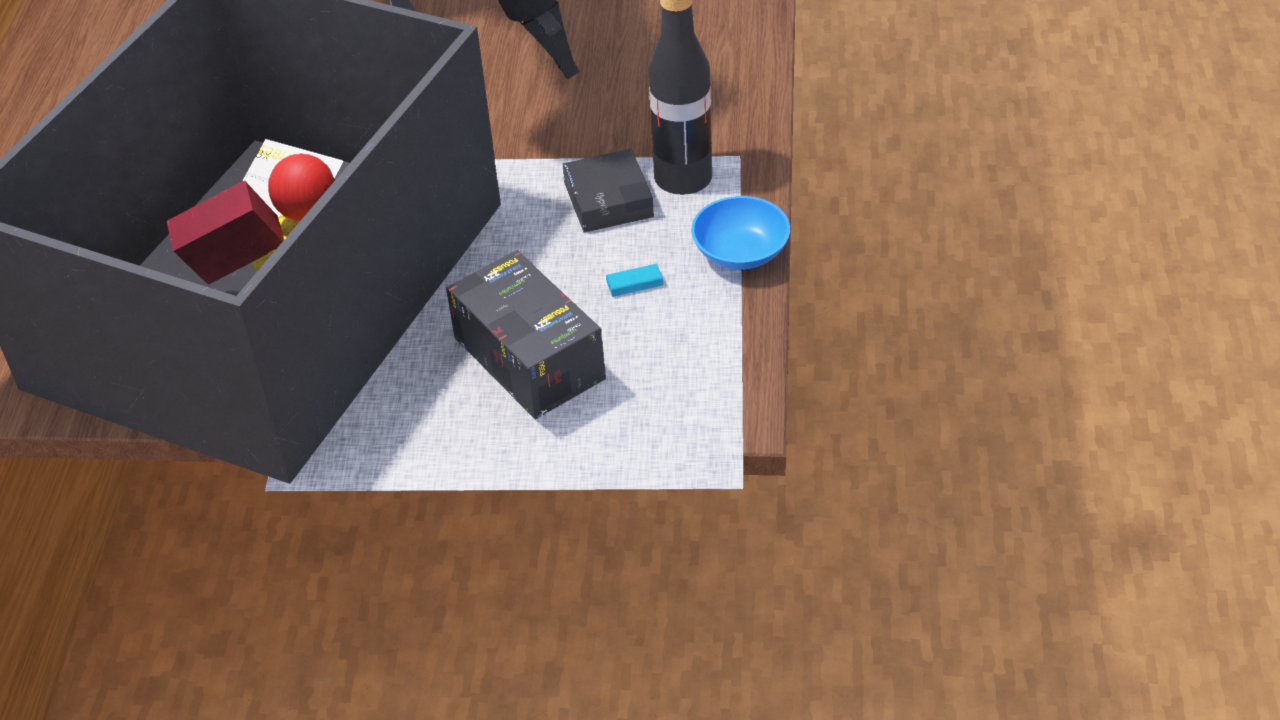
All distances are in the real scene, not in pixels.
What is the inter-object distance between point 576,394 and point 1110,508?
101.0cm

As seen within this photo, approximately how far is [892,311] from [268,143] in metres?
1.128

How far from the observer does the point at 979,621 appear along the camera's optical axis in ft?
7.524

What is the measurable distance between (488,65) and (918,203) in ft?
3.317

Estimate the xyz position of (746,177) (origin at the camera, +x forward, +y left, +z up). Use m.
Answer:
(1.877, -0.109, 0.187)

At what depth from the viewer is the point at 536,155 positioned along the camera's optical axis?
1.917 meters

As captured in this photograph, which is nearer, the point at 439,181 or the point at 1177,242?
the point at 439,181

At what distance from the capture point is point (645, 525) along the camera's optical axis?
2.424m

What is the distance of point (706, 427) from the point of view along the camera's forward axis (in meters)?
1.643

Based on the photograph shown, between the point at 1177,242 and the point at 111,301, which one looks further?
the point at 1177,242

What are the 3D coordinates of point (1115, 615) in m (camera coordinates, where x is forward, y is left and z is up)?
(2.290, -0.593, -0.319)

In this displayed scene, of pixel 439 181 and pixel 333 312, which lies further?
pixel 439 181

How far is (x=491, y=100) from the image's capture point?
6.513 feet

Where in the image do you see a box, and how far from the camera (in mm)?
[527, 333], 1639 mm

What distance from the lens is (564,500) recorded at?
8.071 ft

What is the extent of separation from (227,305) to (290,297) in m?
0.074

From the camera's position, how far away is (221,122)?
1884 millimetres

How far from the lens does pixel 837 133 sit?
9.729 feet
